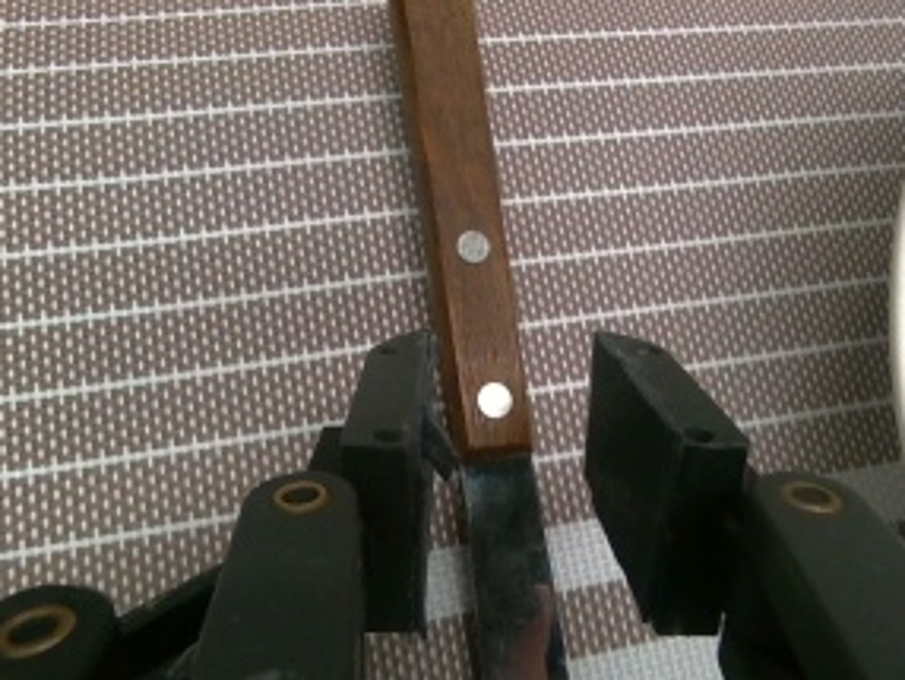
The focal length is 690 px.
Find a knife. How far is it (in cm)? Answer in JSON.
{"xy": [485, 403], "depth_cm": 11.7}
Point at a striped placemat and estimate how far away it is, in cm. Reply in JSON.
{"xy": [175, 267], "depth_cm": 12.5}
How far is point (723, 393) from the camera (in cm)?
13.4
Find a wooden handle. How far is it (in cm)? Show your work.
Position in the image: (479, 352)
Edges: (424, 231), (500, 221)
Apparent size = sqrt((500 - 424)**2 + (231 - 221)**2) = 77 px
Physical size ~ 1.4 cm
Distance from the camera = focal length * physical size / apparent size = 690 * 1.4 / 77 = 12.5 cm
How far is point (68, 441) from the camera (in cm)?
11.5
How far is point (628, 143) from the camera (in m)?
0.145
